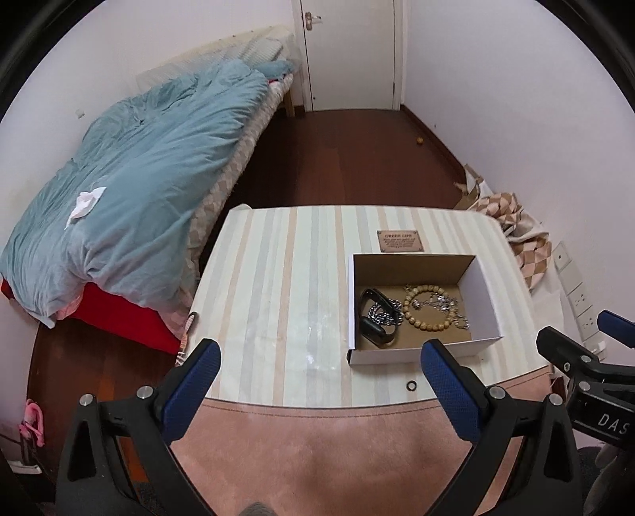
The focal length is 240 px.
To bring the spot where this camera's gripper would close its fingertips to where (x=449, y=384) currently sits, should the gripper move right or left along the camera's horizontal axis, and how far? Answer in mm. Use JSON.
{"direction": "right", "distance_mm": 52}

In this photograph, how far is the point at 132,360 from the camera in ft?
2.349

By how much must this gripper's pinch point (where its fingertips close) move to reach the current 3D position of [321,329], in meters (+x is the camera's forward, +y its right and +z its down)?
(0.187, 0.004, 0.044)

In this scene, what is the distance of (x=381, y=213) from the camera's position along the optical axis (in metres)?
0.436

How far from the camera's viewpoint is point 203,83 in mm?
1137

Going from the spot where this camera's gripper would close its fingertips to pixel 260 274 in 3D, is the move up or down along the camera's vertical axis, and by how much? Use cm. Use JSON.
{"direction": "up", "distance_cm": 2.6}

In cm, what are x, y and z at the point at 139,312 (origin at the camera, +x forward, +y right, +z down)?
(40.8, -38.0, 9.0)

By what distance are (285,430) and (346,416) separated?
0.242 feet

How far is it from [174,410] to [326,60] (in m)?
2.406

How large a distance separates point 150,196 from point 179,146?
187 mm

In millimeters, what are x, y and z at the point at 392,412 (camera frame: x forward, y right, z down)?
(245, 87, 170)

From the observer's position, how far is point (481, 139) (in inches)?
36.25

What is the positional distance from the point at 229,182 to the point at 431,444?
2.291ft

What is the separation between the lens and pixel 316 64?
5.213 ft

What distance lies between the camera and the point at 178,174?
1.267ft

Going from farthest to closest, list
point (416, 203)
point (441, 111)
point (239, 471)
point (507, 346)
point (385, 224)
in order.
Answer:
point (441, 111) → point (416, 203) → point (385, 224) → point (507, 346) → point (239, 471)

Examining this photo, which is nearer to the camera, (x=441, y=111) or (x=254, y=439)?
(x=254, y=439)

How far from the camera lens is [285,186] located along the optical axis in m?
1.254

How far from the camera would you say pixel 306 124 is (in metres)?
1.794

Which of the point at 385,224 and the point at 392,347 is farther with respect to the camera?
the point at 385,224

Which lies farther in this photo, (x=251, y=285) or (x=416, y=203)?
(x=416, y=203)

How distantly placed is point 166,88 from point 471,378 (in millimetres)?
2027

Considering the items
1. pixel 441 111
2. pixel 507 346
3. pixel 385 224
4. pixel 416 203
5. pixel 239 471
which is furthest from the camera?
pixel 441 111

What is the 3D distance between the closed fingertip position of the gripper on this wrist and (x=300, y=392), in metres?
0.182

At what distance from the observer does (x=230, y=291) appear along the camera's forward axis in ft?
1.186

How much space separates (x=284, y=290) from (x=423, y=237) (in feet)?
0.828

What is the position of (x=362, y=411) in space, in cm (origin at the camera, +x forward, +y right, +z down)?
(25.0, 5.1, 16.8)
